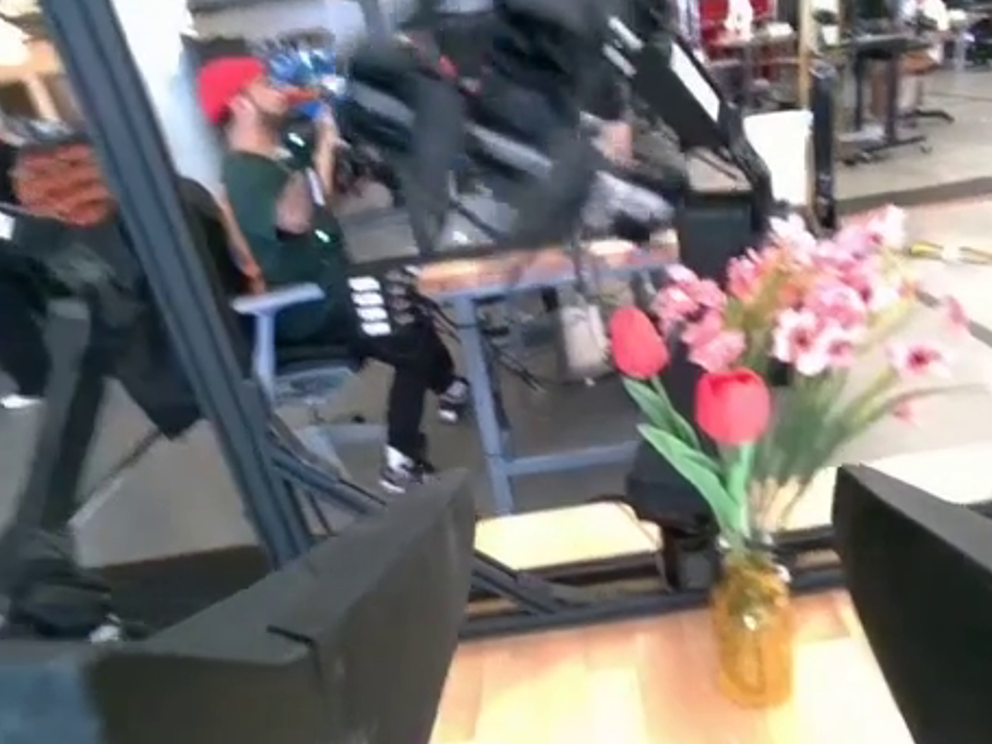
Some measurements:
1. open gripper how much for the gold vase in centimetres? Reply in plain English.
I'd say 6.2 cm.
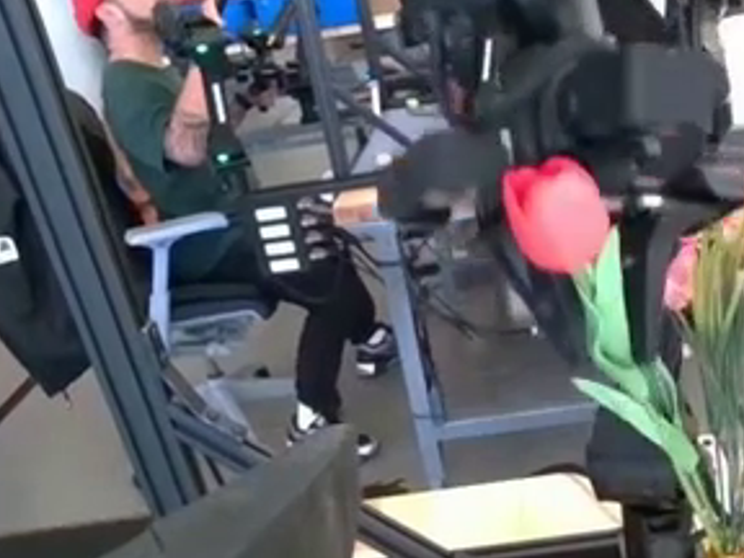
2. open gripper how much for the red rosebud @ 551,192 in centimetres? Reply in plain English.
I'd say 4.1 cm.
